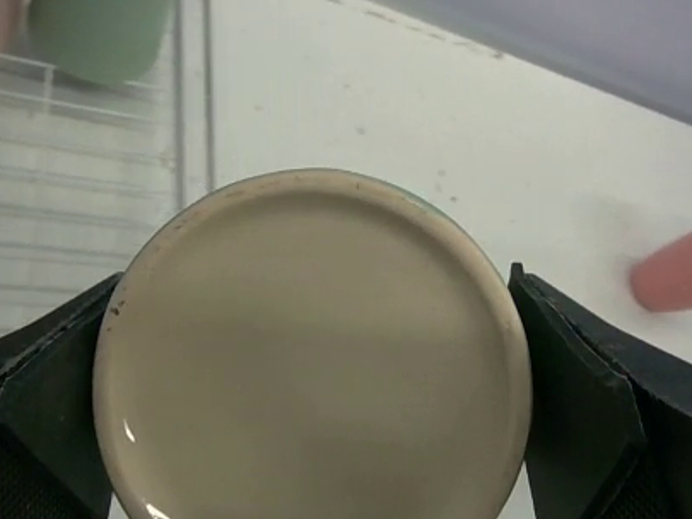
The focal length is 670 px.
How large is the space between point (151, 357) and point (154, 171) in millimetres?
391

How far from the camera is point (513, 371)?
0.373 feet

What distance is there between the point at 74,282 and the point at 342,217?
360mm

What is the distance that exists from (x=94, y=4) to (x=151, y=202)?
143 millimetres

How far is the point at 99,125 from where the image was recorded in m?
0.472

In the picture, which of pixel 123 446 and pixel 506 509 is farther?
pixel 506 509

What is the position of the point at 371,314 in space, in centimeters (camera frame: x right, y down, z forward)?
(0.4, 0.9, 11.4)

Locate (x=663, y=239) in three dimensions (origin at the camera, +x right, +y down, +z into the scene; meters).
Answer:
(0.367, -0.023, 0.761)

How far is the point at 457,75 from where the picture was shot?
2.241 ft

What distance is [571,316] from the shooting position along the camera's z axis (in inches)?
4.50

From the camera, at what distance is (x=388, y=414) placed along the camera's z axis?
0.114 meters

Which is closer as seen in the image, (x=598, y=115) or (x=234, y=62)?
(x=234, y=62)

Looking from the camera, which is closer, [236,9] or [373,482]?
[373,482]

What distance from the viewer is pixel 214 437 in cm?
11.3

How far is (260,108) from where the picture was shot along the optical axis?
54.5 cm

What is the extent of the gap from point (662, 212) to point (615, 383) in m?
0.772

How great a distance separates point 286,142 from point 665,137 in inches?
21.89

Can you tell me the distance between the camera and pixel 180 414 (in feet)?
0.369

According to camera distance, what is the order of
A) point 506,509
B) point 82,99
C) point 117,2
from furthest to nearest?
point 506,509 > point 82,99 > point 117,2

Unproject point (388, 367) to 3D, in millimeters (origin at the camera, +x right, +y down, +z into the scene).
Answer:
(7, 18, 114)

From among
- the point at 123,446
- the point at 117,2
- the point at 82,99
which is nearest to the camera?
the point at 123,446

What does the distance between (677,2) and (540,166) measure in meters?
0.254

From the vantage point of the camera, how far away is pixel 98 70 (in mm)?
426
